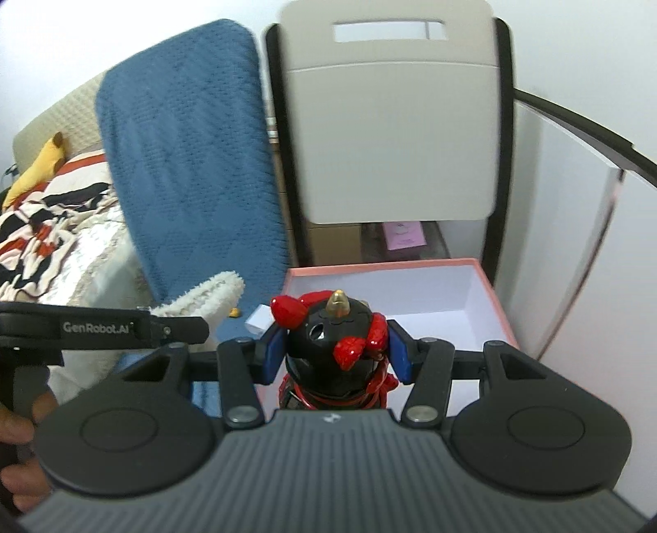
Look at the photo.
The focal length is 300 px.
Query: Estimate the distance from the camera to the clip at pixel column 205, row 297.
Result: around 21.6 centimetres
Query: Calculate the distance from the surface at column 580, row 259 to the clip at pixel column 205, row 297.
Result: around 42.9 centimetres
Query: dist the surface at column 209, row 256 to the surface at column 550, row 155?
Result: around 61.0 centimetres
Query: How far off is the surface at column 391, row 219 from the surface at column 522, row 313?
Result: around 30.9 centimetres
Query: Give me the depth of the surface at column 423, row 228.
Result: around 129.1 centimetres
Query: Where along the depth axis is the surface at column 391, row 219, counting from the camera?
Result: around 45.5 centimetres
Query: Find the depth of the surface at column 550, row 155.
Result: around 35.9 centimetres
Query: Figure out whether the surface at column 522, row 313 or the surface at column 580, row 259 is nearer the camera.
Result: the surface at column 580, row 259
